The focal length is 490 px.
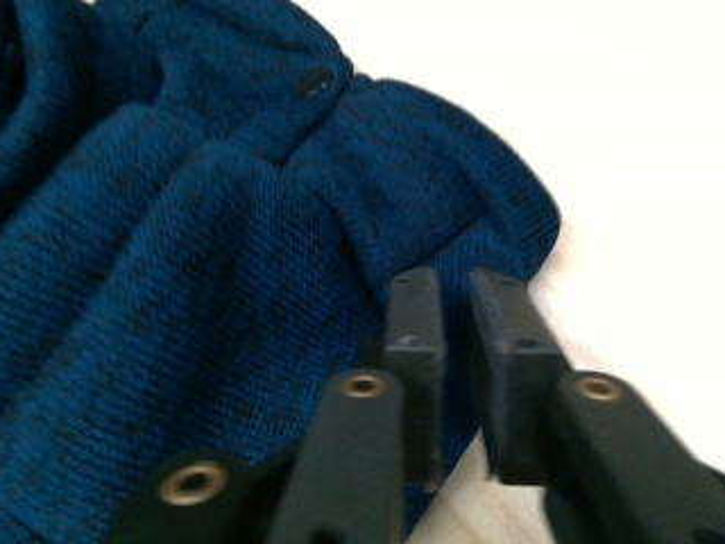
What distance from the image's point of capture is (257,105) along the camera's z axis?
0.506 ft

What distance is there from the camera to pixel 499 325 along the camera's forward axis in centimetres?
8.0

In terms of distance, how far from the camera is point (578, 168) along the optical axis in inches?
5.93

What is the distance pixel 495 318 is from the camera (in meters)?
0.08

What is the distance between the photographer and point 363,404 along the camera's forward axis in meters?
0.07

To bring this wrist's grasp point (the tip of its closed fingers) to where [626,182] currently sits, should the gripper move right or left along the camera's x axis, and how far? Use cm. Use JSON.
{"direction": "right", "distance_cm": 6.4}

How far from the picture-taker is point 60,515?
8.9 centimetres

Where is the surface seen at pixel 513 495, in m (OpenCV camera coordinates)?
(0.037, 0.055, 0.119)

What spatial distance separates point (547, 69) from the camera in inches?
6.57

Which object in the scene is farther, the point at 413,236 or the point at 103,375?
the point at 413,236

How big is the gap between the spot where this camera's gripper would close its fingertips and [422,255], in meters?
0.01

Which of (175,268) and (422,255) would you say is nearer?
(175,268)

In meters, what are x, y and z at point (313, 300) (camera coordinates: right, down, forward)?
(-0.011, 0.006, 0.114)

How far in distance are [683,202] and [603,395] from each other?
0.11 metres

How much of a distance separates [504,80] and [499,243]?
0.08m

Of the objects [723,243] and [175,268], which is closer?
[175,268]

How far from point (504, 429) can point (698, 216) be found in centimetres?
11.0

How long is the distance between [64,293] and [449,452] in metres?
0.08

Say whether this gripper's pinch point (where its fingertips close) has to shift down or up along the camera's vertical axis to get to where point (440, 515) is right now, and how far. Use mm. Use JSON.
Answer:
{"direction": "down", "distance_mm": 53}

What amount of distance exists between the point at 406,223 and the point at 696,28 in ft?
0.46

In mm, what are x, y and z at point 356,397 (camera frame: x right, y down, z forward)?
(-1, 17, 68)

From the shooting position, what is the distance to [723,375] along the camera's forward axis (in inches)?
4.80

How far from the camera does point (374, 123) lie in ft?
0.47

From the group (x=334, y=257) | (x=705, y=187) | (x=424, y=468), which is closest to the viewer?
(x=424, y=468)

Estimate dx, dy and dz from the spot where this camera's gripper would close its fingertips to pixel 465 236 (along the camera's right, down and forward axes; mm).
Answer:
(8, -15, 12)

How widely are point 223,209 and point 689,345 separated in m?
0.12

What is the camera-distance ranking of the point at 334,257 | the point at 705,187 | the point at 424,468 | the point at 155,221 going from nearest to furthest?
the point at 424,468
the point at 155,221
the point at 334,257
the point at 705,187
